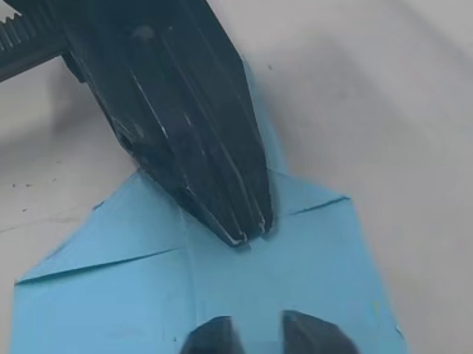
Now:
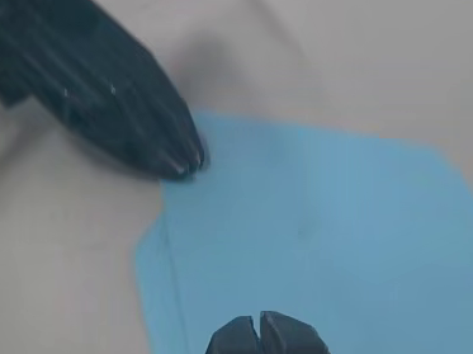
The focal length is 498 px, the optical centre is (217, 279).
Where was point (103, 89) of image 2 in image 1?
moved
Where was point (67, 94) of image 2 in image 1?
moved
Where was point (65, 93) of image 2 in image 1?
moved
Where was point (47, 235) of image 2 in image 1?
[15, 231]
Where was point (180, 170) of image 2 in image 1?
moved
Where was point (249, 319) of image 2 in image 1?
moved
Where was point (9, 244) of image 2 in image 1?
out of view
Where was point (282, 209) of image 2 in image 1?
hidden
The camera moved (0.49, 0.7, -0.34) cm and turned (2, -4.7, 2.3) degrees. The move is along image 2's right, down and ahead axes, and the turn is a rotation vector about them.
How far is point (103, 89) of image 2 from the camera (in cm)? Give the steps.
Match in image 1: it moved, so can't triangulate
Depth ≈ 14.7 cm
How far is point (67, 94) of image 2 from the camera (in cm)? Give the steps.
Match in image 1: it moved, so can't triangulate
Depth ≈ 14.9 cm
